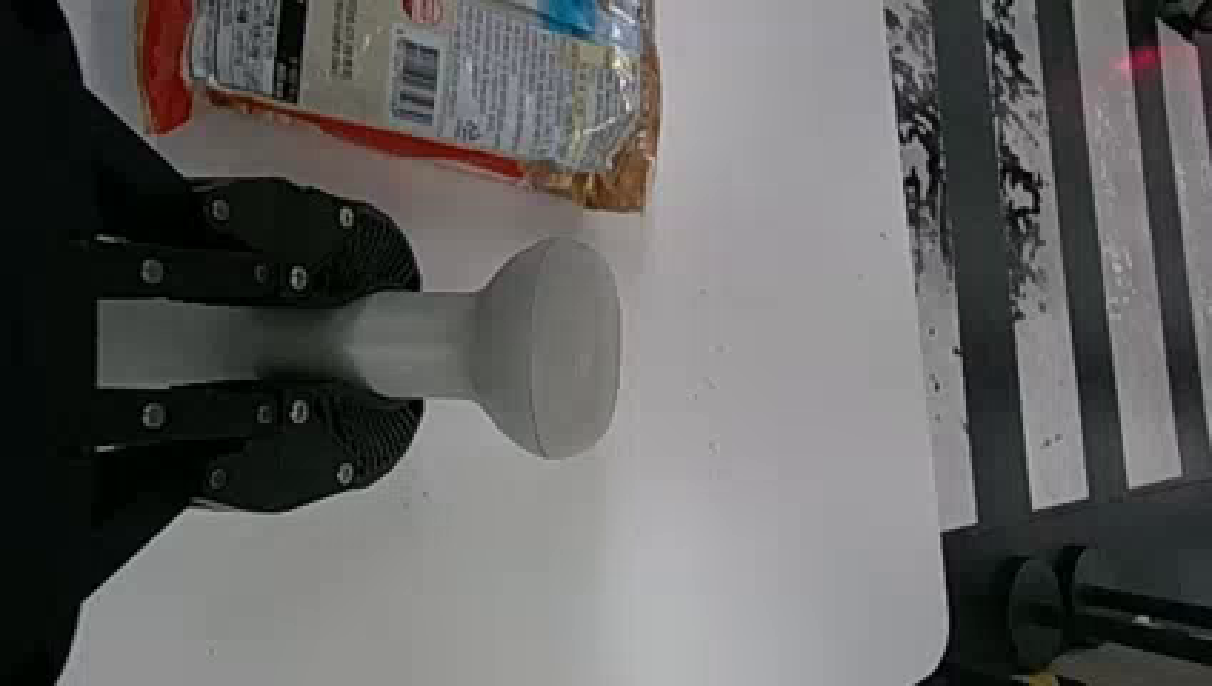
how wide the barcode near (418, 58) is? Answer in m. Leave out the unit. 0.017
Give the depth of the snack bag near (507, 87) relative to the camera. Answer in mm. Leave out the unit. 260
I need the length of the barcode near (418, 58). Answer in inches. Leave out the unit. 1.2
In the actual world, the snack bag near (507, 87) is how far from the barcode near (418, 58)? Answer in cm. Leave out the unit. 3.7
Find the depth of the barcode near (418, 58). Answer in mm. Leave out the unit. 242
